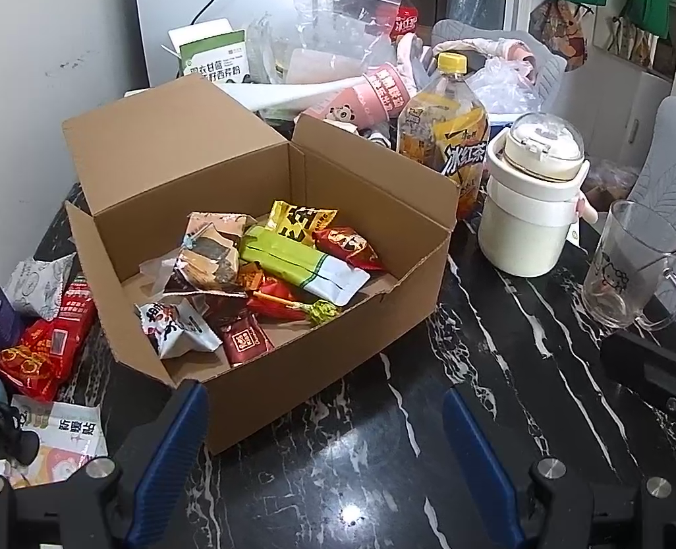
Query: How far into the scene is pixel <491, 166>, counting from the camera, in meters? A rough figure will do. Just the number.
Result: 0.34
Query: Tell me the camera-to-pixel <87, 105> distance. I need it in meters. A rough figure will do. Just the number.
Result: 0.66
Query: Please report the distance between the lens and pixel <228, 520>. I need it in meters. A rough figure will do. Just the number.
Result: 0.22
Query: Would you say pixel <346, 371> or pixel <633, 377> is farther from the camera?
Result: pixel <346, 371>
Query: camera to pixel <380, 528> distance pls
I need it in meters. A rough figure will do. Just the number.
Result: 0.22
